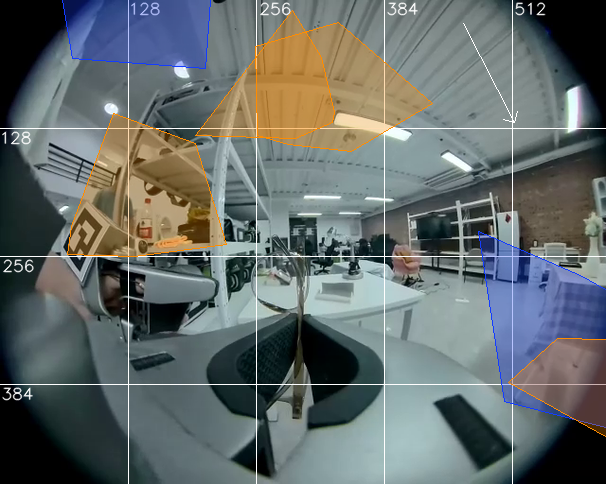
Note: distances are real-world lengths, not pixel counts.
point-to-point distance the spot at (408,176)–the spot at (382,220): 2.17 meters.
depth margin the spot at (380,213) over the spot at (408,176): 1.82 meters.
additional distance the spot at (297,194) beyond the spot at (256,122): 2.68 meters.
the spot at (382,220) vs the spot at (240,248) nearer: The spot at (240,248).
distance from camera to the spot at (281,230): 4.50 meters.
